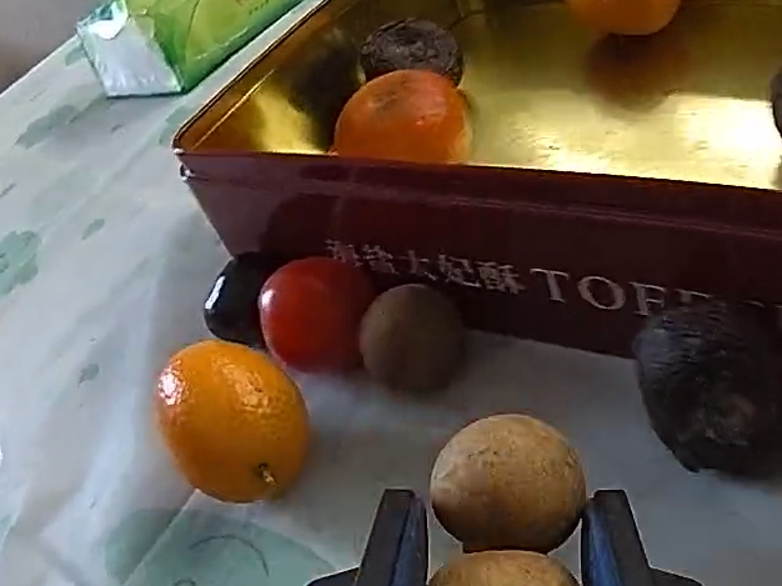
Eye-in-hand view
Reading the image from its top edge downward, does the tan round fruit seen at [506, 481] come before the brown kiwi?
no
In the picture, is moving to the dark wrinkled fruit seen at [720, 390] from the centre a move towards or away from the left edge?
away from
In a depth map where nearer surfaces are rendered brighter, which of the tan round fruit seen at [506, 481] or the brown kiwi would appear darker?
the brown kiwi
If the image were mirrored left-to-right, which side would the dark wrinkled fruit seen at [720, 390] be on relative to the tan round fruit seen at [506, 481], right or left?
left
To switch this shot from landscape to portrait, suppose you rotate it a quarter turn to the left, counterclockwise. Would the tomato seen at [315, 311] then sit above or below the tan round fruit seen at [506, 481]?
below
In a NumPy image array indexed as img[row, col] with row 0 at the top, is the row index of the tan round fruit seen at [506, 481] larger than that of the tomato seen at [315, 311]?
yes
